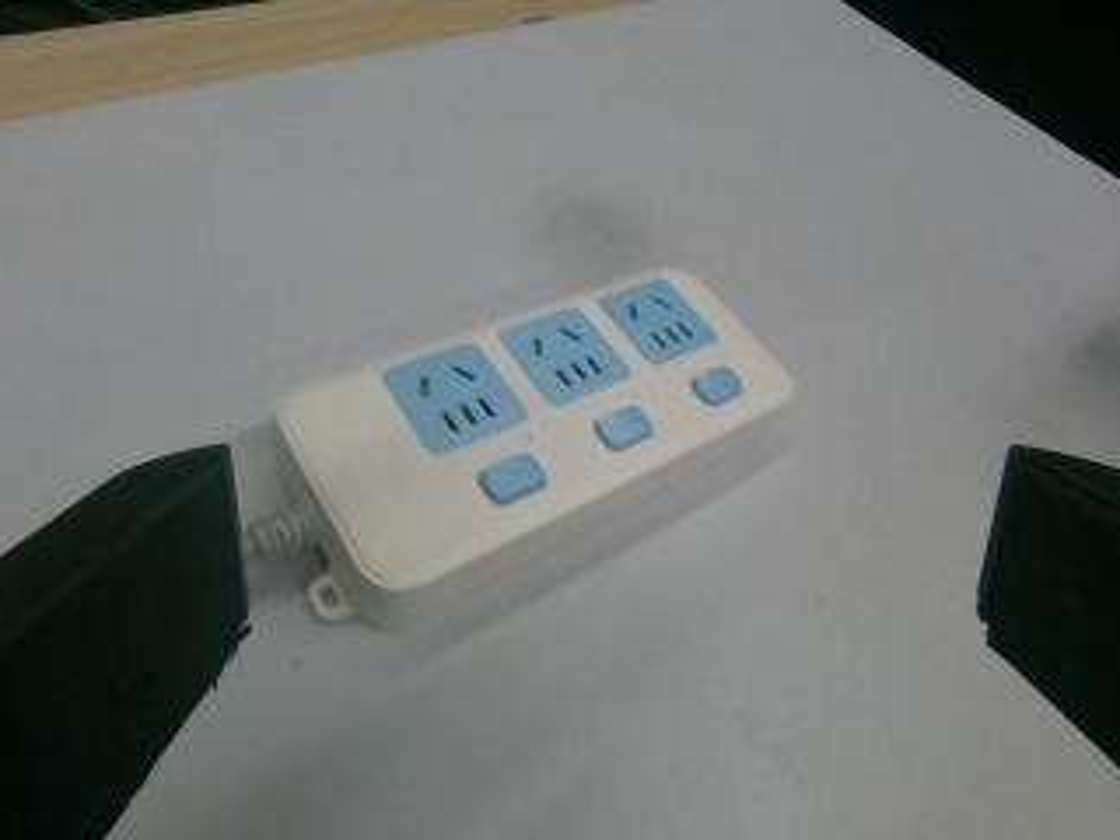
* **the power strip est. width:** 7 cm
